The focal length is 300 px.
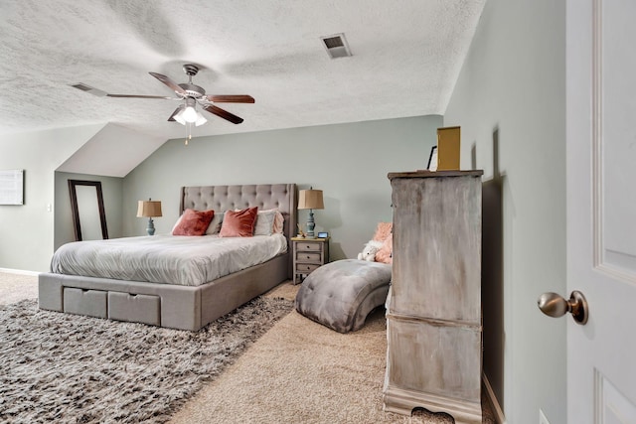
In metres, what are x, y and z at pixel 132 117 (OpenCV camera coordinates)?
(-2.55, -1.30, 4.16)

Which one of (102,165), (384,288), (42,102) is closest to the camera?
(384,288)

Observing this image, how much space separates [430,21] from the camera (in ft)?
6.75

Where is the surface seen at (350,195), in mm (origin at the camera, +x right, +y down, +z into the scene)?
(474, -248, 4434)

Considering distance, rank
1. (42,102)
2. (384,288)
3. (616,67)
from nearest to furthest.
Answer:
(616,67), (384,288), (42,102)

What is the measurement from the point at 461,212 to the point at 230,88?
2691 millimetres

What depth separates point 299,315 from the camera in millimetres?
3014

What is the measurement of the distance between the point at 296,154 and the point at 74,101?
2.80m

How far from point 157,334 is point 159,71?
2.34 meters

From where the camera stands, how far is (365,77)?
2.97m

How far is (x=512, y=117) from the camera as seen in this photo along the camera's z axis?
4.45 feet

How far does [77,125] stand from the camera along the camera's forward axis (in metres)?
4.46

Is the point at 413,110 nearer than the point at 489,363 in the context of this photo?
No

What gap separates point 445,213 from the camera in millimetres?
1580

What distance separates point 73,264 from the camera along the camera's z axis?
301 centimetres

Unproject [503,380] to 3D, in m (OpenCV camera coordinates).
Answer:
(0.92, 0.84, 1.51)

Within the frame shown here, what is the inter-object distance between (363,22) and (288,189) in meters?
2.81

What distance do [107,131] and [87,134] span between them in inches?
10.0

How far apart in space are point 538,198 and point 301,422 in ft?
4.87

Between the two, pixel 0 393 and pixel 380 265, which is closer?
pixel 0 393

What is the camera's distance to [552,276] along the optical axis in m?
0.98

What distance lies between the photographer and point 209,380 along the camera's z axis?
74.0 inches

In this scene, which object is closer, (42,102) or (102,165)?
(42,102)
